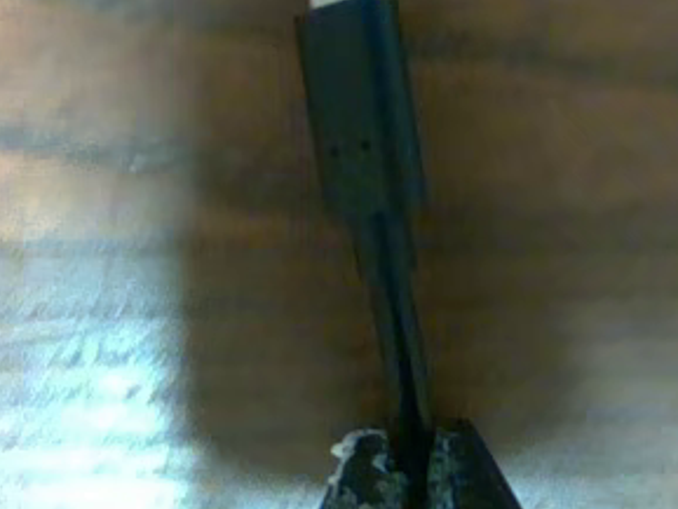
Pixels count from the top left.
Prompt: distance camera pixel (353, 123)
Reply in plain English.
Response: In this image, the depth of pixel (353, 123) is roughly 3.4 in.

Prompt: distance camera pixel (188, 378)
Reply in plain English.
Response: In this image, the depth of pixel (188, 378) is roughly 3.9 in.

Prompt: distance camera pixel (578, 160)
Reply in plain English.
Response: In this image, the depth of pixel (578, 160) is roughly 3.5 in.

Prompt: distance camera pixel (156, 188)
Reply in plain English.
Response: In this image, the depth of pixel (156, 188) is roughly 3.7 in.

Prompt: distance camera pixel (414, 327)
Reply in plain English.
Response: In this image, the depth of pixel (414, 327) is roughly 3.7 in.

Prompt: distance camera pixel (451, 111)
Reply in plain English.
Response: In this image, the depth of pixel (451, 111) is roughly 3.5 in.

